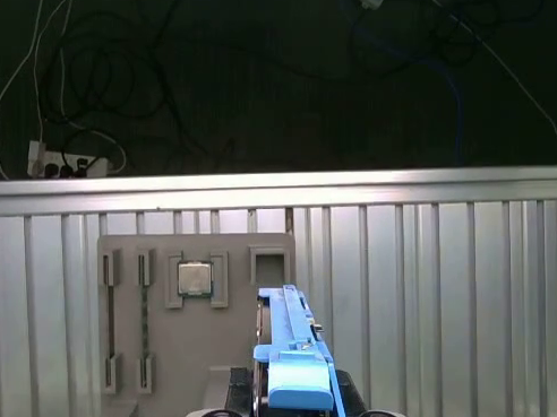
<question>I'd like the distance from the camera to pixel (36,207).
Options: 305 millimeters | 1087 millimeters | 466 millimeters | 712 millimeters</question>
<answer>466 millimeters</answer>
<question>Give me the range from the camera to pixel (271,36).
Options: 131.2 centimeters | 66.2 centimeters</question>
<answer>131.2 centimeters</answer>
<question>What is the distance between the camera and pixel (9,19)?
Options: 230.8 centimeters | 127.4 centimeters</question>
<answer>127.4 centimeters</answer>
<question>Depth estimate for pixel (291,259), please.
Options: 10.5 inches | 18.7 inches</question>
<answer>18.7 inches</answer>
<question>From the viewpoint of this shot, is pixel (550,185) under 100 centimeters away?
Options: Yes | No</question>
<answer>Yes</answer>
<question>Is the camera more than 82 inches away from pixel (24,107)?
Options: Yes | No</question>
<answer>No</answer>
